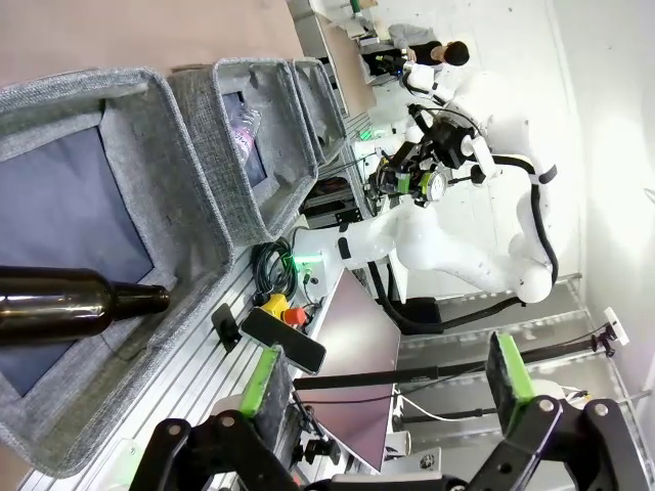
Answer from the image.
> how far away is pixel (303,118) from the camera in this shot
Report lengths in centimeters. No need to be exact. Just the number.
62
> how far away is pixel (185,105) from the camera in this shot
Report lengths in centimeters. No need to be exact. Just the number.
35
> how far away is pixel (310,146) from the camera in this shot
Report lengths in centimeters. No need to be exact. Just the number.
64
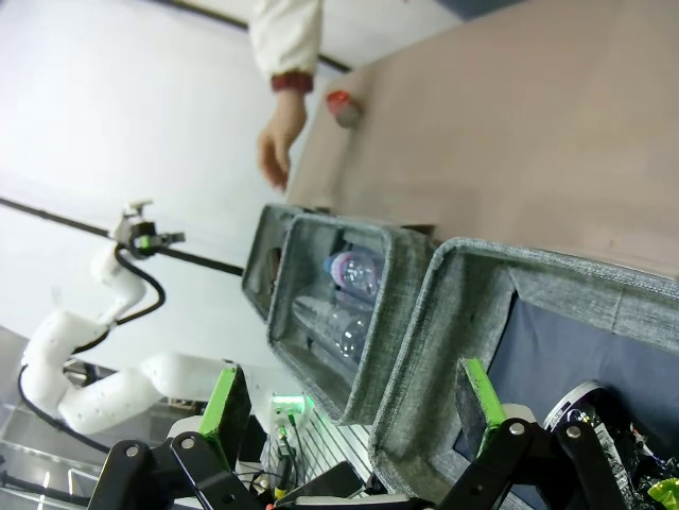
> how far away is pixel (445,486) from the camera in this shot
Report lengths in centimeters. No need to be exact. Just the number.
32
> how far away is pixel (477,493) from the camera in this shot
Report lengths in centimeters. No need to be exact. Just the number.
7
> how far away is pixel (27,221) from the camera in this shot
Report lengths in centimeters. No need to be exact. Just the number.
112
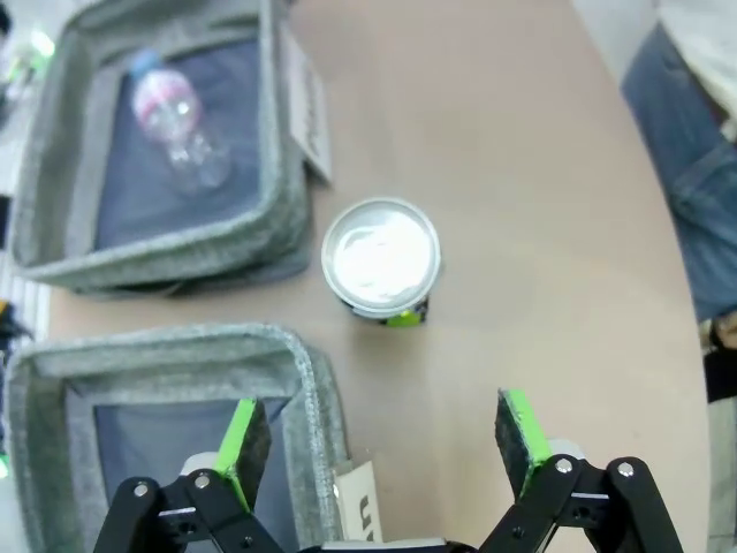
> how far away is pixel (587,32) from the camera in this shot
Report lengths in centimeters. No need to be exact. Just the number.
41
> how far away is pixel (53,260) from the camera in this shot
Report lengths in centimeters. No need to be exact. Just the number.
28
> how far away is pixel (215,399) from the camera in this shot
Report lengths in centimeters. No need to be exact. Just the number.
28
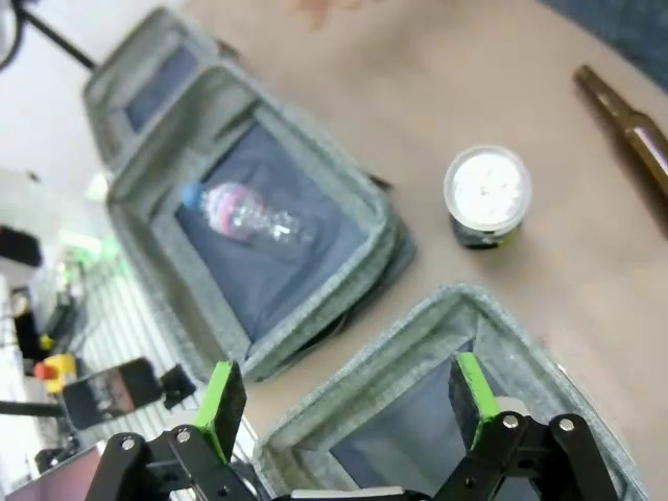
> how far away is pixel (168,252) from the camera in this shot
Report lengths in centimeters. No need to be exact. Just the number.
44
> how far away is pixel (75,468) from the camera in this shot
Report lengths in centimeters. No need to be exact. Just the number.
51
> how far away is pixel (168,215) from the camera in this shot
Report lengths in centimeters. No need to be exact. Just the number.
46
